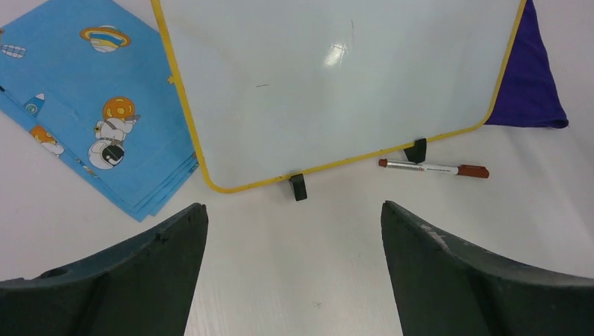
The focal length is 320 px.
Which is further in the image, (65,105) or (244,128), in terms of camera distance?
(65,105)

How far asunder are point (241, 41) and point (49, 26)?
30.2cm

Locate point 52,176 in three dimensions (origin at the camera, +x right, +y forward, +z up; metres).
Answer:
(-0.262, 0.343, -0.010)

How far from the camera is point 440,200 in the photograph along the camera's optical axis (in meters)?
0.39

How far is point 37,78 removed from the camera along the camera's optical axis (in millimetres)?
370

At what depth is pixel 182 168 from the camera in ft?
1.19

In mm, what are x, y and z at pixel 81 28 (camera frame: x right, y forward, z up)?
(-268, 400, 173)

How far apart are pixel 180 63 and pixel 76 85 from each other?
0.668 ft

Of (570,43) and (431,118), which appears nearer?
(431,118)

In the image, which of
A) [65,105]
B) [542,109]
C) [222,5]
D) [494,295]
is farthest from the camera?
[542,109]

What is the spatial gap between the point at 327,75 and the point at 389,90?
7.2 centimetres

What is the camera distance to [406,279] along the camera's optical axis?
0.374 ft

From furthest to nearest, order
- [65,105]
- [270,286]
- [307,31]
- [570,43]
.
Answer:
1. [570,43]
2. [65,105]
3. [270,286]
4. [307,31]

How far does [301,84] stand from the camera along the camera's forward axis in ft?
0.97

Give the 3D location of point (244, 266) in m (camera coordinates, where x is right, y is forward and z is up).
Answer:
(-0.055, 0.337, -0.103)

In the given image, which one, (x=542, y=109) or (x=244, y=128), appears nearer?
(x=244, y=128)

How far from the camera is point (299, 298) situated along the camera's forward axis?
13.13 inches

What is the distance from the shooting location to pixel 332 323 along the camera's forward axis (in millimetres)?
329

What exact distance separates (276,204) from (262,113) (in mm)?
112

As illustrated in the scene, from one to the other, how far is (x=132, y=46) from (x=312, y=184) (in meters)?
0.28

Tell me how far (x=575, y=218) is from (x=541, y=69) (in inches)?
8.59

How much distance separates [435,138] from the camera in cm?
38.8

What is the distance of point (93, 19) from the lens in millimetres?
407
